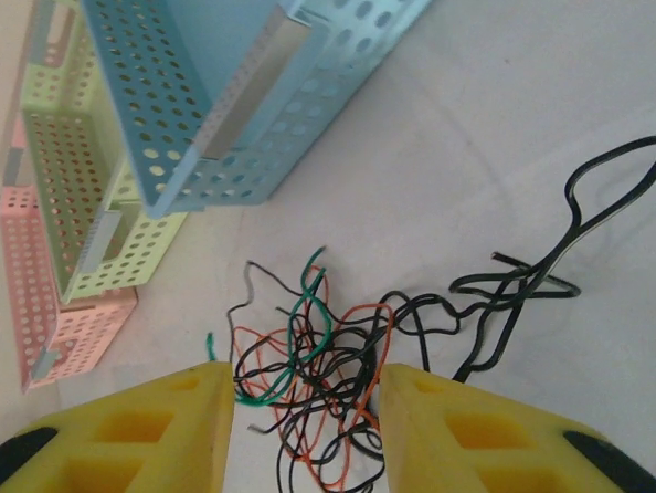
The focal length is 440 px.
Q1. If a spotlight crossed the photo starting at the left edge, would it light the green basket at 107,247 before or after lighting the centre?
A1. before

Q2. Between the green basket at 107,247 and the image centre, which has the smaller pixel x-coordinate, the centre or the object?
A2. the object

